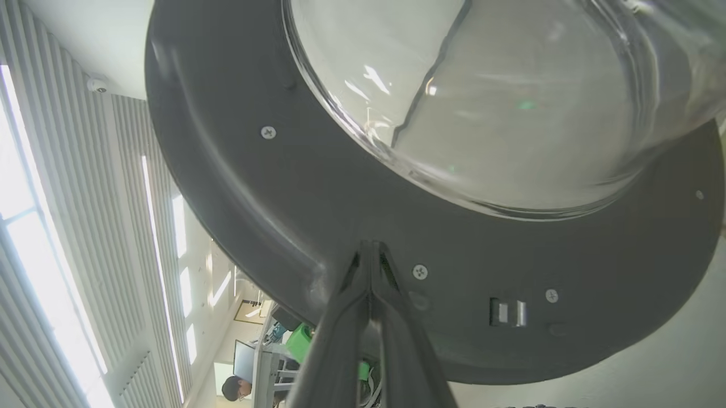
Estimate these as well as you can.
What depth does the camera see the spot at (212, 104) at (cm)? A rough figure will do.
14 cm
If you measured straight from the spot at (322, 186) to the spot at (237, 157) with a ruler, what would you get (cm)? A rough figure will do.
4 cm
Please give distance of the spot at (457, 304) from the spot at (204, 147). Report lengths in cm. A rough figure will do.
15 cm
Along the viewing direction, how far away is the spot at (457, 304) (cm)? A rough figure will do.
14 cm
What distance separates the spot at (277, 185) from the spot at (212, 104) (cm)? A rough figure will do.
5 cm
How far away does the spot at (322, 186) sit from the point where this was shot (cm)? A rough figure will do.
14 cm
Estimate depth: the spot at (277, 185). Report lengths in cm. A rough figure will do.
14 cm
